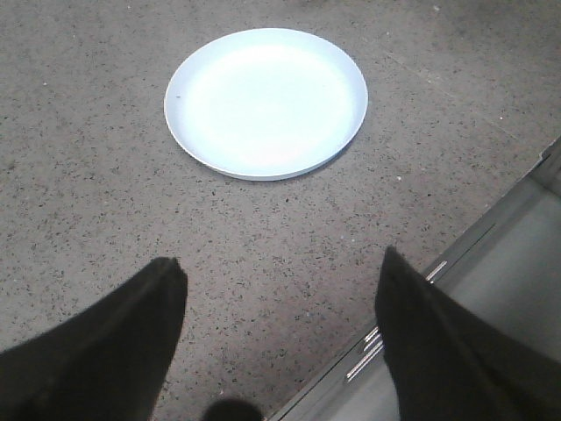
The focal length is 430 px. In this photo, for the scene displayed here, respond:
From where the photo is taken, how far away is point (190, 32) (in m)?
0.48

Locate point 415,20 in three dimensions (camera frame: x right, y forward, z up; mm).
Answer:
(147, 472, 186)

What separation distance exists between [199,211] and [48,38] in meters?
0.30

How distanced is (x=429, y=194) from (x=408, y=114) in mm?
87

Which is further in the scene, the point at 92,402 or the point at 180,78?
the point at 180,78

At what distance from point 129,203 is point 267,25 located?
0.836 ft

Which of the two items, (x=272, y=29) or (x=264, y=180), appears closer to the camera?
(x=264, y=180)

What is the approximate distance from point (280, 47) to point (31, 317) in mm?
323

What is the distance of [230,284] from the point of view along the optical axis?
1.029ft

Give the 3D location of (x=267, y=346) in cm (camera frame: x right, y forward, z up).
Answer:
(-0.9, 28.9, -10.4)

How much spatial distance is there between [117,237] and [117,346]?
275mm

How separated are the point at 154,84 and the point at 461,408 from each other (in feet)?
1.37

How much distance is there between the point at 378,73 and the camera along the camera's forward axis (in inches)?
16.87

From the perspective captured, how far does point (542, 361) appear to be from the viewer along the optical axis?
0.234 ft

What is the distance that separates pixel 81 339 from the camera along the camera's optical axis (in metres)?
0.07

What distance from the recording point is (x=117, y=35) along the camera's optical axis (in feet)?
1.57

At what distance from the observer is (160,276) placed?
0.10 metres

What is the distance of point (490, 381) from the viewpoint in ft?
0.23

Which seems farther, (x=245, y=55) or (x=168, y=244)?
(x=245, y=55)

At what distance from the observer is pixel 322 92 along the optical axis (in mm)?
411

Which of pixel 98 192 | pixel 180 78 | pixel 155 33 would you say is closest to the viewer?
pixel 98 192

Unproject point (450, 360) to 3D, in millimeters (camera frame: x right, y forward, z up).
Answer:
(31, 80, -31)

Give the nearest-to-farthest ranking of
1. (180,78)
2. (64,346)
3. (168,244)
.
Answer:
(64,346), (168,244), (180,78)
